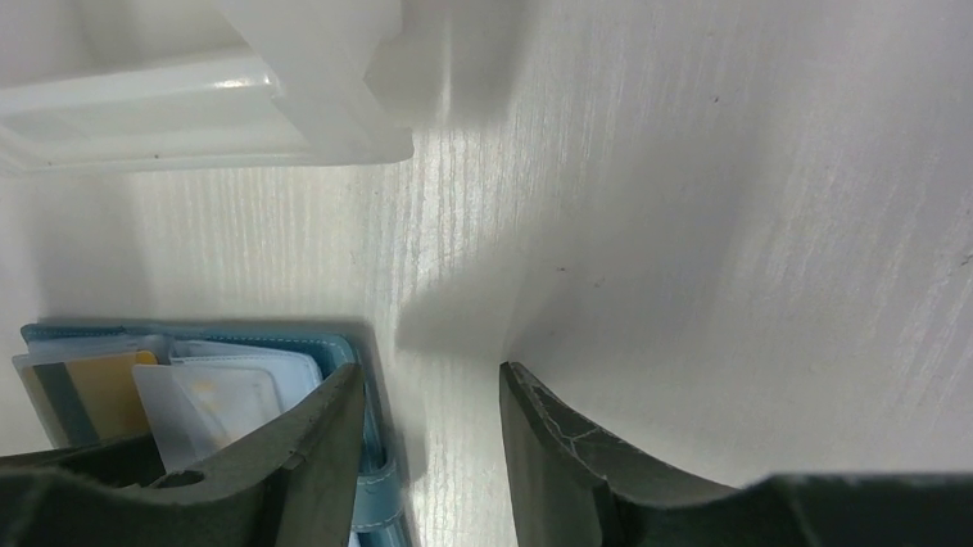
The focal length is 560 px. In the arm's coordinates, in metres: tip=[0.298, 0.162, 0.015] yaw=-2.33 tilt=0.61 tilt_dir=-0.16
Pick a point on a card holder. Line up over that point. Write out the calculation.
Card holder: at (380, 527)
Going straight down, the gripper lands at: (442, 357)
Error right in the picture ≈ -0.019 m
Error up in the picture ≈ -0.062 m
Picture right, in the arm's axes = (cos(yaw), sin(yaw)) = (cos(-2.33), sin(-2.33)) = (-0.688, -0.725)
Picture up, in the arm's axes = (-sin(yaw), cos(yaw)) = (0.725, -0.688)
Move = error right * picture right + error up * picture up = -0.019 * (-0.688, -0.725) + (-0.062) * (0.725, -0.688) = (-0.032, 0.056) m
Goal = tip + move = (0.298, 0.162) + (-0.032, 0.056) = (0.266, 0.218) m
Distance to move = sqrt((-0.032)^2 + 0.056^2) = 0.064 m
Lined up already (within 0.02 m)? 0.064 >= 0.02, so no
